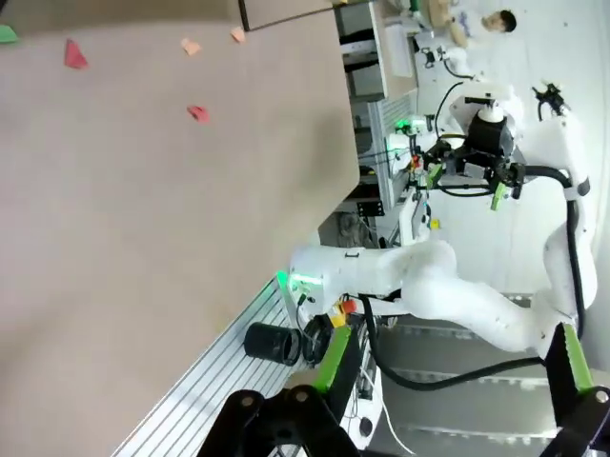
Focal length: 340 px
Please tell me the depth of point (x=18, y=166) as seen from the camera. 212 millimeters.
